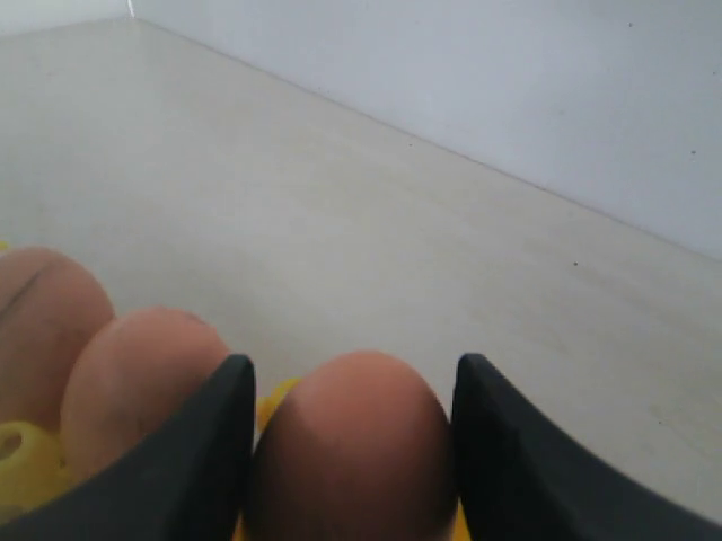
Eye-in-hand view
The spot at (637, 70) sits 37 cm from the camera.
The distance from the camera to the brown egg at (352, 446) is 10 cm.
In camera coordinates, the spot at (299, 338) has a depth of 30 cm.
In camera coordinates, the spot at (342, 504) has a depth of 10 cm.
The distance between the lens and the spot at (281, 220) is 39 cm.
The spot at (577, 264) appears at a camera distance of 37 cm.
